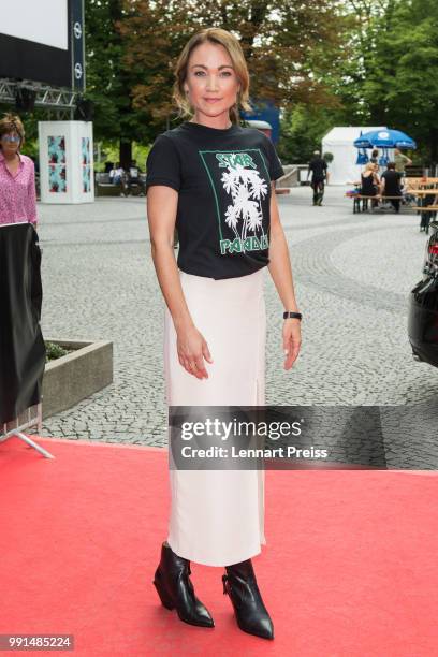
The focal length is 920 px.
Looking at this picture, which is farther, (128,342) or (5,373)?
(128,342)

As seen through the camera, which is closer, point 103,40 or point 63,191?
point 63,191

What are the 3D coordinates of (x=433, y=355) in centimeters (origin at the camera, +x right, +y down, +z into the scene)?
(134, 17, 578)

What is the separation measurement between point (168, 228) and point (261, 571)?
1457 mm

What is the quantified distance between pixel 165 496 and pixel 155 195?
1.94 meters

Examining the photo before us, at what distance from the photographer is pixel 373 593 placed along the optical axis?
11.1ft

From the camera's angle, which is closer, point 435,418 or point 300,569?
point 300,569

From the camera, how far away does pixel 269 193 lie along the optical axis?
120 inches

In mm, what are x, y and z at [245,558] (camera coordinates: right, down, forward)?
(86, 750, 3008)

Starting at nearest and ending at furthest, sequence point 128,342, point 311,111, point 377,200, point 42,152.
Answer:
point 128,342
point 377,200
point 42,152
point 311,111

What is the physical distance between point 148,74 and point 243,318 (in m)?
40.5

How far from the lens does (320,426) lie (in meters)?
5.69

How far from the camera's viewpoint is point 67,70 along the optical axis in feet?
94.7

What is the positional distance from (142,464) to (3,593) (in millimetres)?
1561

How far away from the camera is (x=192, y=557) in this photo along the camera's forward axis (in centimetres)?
301

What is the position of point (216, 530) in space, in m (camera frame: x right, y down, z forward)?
(-0.01, 0.65, 2.97)

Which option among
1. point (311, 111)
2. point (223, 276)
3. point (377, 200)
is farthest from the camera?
point (311, 111)

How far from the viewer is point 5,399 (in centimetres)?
480

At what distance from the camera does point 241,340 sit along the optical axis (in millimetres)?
2988

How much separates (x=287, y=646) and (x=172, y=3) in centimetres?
3902

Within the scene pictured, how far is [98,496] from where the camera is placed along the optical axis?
14.3 ft

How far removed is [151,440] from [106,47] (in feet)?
135

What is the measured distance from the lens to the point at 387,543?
383 cm
